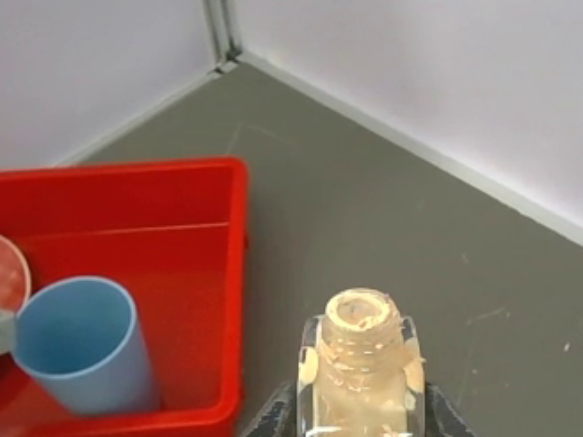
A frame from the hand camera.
If a gripper is opened to exactly fit the bottle @ x=361, y=366 and then used on the blue cup @ x=82, y=349, would the opening be too wide or too narrow?
Too narrow
Would a sleeve tailored to the blue cup @ x=82, y=349 be too loose on the bottle @ x=361, y=366?
Yes
Which would be the incorrect pick if the instruction was 'take the one on the left in this view', the blue cup @ x=82, y=349 or the bottle @ x=361, y=366?
The bottle
To drag a cursor across this photo from the blue cup @ x=82, y=349 to the bottle @ x=361, y=366, which way would you move the mouse, left or right?
Right
